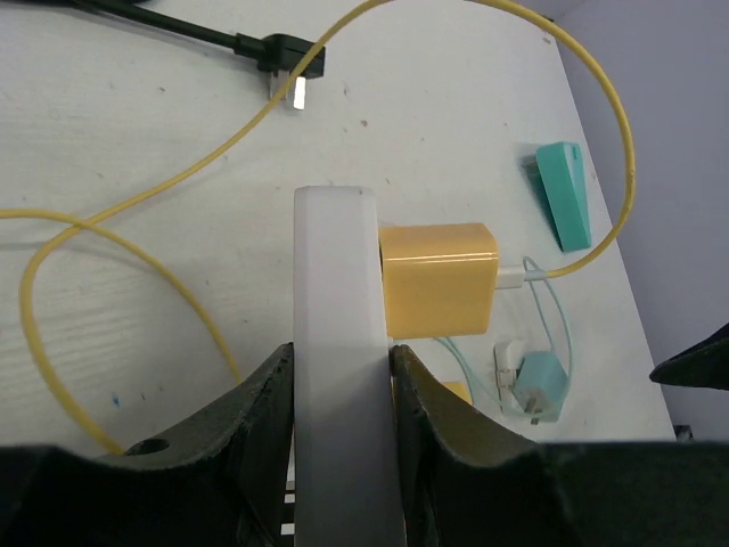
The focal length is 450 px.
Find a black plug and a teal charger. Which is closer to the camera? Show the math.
Black plug: at (279, 51), depth ≈ 25.0 cm
Teal charger: at (560, 164), depth ≈ 48.8 cm
Depths: 25.0 < 48.8
Answer: black plug
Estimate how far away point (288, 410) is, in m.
0.121
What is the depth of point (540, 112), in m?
0.598
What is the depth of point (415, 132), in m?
0.380
